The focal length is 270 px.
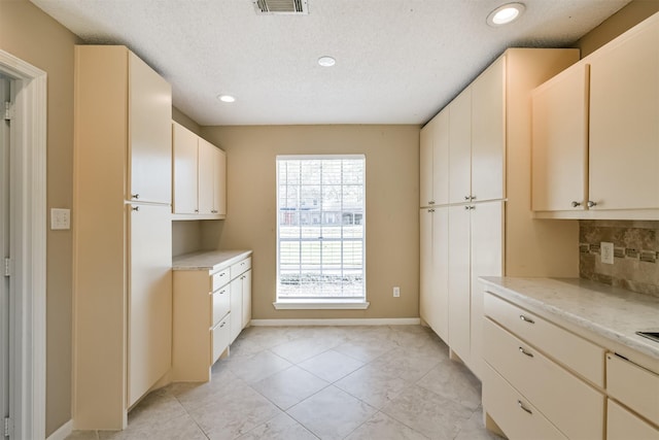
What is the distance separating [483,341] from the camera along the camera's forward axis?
5.70ft

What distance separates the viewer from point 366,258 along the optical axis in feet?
11.0

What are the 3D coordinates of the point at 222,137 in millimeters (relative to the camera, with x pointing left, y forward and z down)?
(1351, 3381, -1044)

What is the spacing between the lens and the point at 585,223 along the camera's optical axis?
5.59ft

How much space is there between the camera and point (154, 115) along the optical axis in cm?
193

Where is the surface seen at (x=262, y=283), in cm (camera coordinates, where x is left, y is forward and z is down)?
(85, 335, 80)

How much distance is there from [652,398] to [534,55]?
1.91 m

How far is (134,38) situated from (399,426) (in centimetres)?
303

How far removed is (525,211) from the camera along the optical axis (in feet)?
5.73

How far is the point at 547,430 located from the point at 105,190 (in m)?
2.68

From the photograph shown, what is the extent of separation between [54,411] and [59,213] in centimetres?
115

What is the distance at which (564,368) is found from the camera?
44.5 inches

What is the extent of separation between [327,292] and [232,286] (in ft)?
4.10

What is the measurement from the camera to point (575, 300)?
1.26m

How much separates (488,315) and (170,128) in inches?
105

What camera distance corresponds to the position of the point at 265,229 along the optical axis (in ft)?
11.1

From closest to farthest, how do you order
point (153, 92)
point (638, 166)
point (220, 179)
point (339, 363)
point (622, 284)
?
point (638, 166) → point (622, 284) → point (153, 92) → point (339, 363) → point (220, 179)

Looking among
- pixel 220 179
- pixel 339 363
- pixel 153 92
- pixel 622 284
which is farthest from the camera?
pixel 220 179

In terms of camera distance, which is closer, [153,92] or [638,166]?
[638,166]

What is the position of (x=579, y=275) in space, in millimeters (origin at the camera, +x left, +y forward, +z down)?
(-1636, 1747, 364)

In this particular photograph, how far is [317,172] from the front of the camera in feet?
11.2
